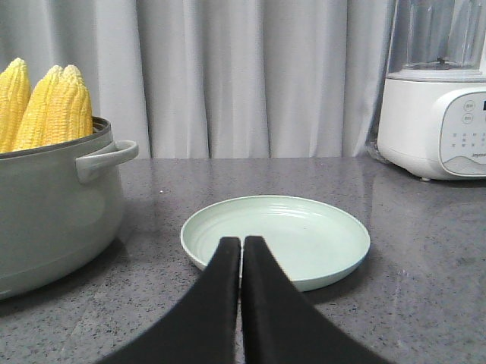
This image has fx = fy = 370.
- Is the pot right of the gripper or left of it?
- Left
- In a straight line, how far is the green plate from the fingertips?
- 313mm
